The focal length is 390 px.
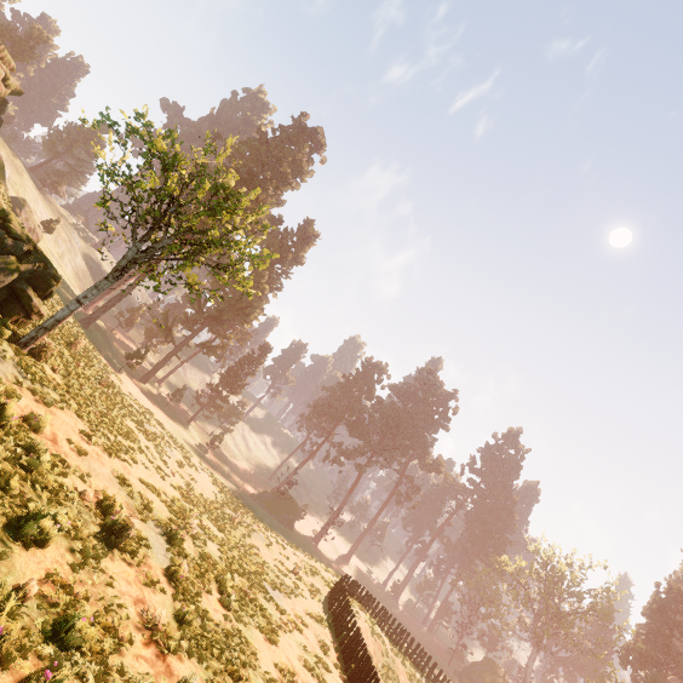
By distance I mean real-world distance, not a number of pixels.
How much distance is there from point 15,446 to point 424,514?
82.5 meters

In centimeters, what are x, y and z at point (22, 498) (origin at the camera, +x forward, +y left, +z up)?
(706, 581, -285)

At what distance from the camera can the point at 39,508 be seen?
733 centimetres

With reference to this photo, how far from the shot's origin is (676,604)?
5066 cm

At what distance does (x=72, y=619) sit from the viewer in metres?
5.46

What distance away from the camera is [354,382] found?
68.6 metres

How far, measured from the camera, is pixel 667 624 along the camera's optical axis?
160 feet

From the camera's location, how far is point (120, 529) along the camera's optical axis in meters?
8.75

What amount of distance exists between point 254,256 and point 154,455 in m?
15.4

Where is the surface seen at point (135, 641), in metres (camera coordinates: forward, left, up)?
(6.55, 3.45, -5.00)

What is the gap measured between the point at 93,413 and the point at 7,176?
168 ft

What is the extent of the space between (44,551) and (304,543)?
49.5 metres

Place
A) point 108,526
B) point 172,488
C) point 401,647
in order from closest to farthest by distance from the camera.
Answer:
point 108,526 < point 172,488 < point 401,647

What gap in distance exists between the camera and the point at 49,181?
69.6 meters

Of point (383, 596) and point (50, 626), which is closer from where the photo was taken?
point (50, 626)

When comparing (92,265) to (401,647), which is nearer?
(401,647)

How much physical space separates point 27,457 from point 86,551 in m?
2.51

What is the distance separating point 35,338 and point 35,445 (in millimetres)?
5231

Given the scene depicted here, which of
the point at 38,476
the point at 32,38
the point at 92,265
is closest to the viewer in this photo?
the point at 38,476

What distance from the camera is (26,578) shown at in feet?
18.9

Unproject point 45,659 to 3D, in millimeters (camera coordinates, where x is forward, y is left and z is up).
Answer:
(4864, 3679, -3944)

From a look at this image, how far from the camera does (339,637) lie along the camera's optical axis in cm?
1890
